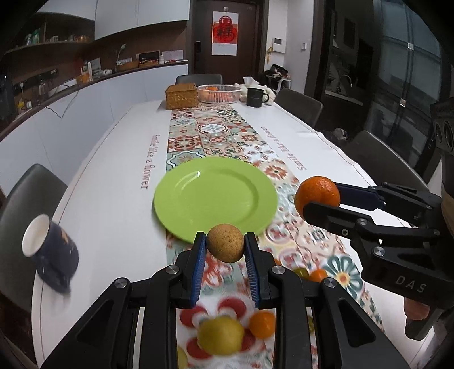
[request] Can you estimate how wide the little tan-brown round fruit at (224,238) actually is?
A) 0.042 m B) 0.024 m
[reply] B
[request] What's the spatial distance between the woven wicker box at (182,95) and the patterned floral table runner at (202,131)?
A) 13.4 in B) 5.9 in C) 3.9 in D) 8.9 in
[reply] A
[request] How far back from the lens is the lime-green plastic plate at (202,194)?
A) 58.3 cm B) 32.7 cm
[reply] B
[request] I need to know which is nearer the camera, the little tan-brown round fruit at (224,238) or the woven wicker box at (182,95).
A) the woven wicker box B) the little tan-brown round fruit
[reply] B
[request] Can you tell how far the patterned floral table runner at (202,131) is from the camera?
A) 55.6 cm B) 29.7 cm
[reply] A
